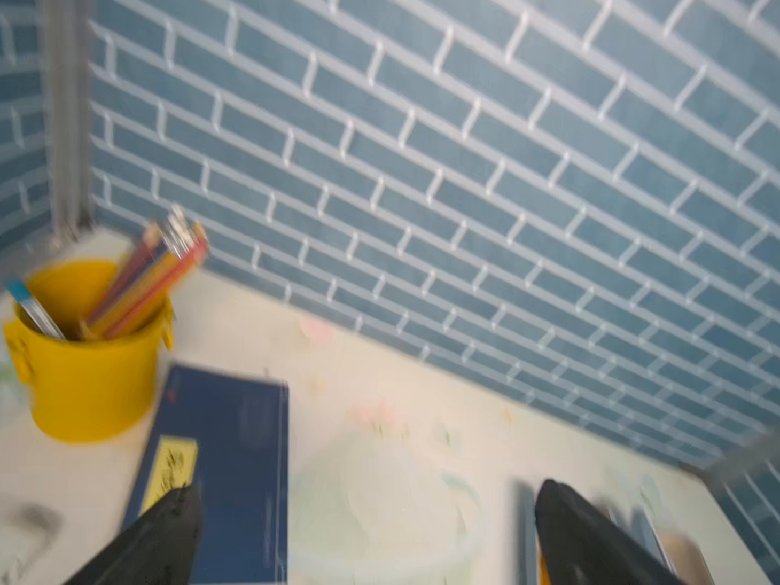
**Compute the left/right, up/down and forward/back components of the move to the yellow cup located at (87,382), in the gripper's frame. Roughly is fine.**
left by 21 cm; down by 9 cm; forward by 14 cm

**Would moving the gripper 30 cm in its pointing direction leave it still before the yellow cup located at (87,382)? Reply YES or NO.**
NO

